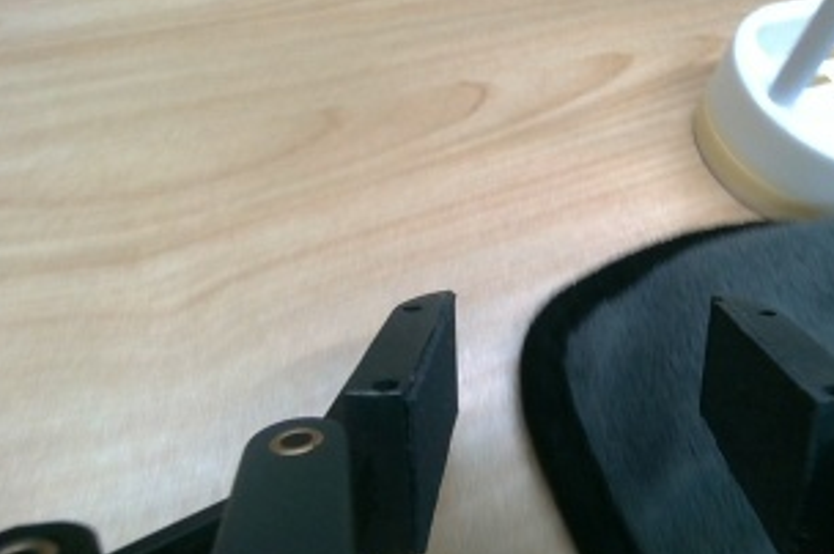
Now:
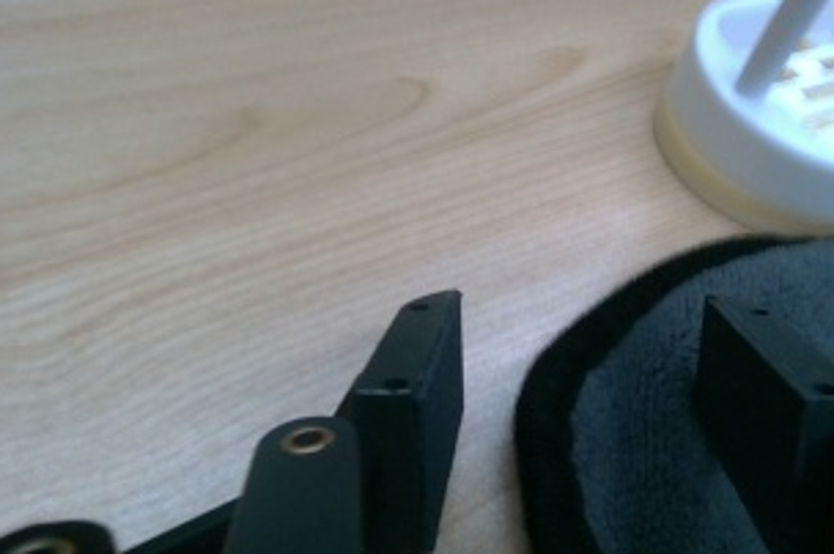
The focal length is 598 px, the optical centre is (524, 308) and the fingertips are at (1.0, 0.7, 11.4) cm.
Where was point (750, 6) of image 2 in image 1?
[787, 17]
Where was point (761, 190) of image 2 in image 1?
[789, 189]
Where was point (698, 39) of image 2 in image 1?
[736, 48]
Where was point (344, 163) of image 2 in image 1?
[413, 159]
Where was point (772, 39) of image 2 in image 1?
[806, 47]
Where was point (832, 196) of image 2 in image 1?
out of view
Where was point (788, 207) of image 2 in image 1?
[813, 204]
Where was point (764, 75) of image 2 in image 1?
[797, 81]
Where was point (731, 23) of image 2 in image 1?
[769, 32]
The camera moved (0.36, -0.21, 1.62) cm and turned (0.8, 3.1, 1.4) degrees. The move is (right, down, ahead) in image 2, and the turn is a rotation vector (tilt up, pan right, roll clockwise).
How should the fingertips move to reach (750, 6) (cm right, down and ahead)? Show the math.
Match in image 1: (787, 17)
Lens distortion: small
Without the rotation = (787, 17) rotated by (-0.8, -3.1, -1.4) degrees = (741, 28)
Parallax in y = 28 - 6 = 22 px
Pixels from centre = 28 - 308 = -280 px
Depth = (focal length · move down - pixels from centre · move ahead) / parallax = (598 · (-0.21) - (-280) · 1.62) / 22 = (-125.58 - (-453.6)) / 22 = 328.02 / 22 = 14.9 cm
Right of the camera = (x - centre x) · depth / focal length = (750 - 524) · 14.9 / 598 = 5.6 cm
Down from the camera = (y - centre y) · depth / focal length = (6 - 308) · 14.9 / 598 = -7.5 cm
From the fingertips = (right, down, depth) - fingertips = (5.6, -7.5, 14.9) - (1.0, 0.7, 11.4) = (4.6, -8.2, 3.5) cm
Would closing now pinch that exact spot? no
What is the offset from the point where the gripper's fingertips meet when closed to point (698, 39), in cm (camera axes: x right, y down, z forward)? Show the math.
Match in image 1: (736, 48)
Lens distortion: small
Without the rotation = (736, 48) rotated by (-0.8, -3.1, -1.4) degrees = (693, 58)
Parallax in y = 58 - 39 = 19 px
Pixels from centre = 58 - 308 = -250 px
Depth = (focal length · move down - pixels from centre · move ahead) / parallax = (598 · (-0.21) - (-250) · 1.62) / 19 = (-125.58 - (-405)) / 19 = 279.42 / 19 = 14.7 cm
Right of the camera = (x - centre x) · depth / focal length = (698 - 524) · 14.7 / 598 = 4.3 cm
Down from the camera = (y - centre y) · depth / focal length = (39 - 308) · 14.7 / 598 = -6.6 cm
From the fingertips = (right, down, depth) - fingertips = (4.3, -6.6, 14.7) - (1.0, 0.7, 11.4) = (3.3, -7.3, 3.3) cm
Would closing now pinch that exact spot? no
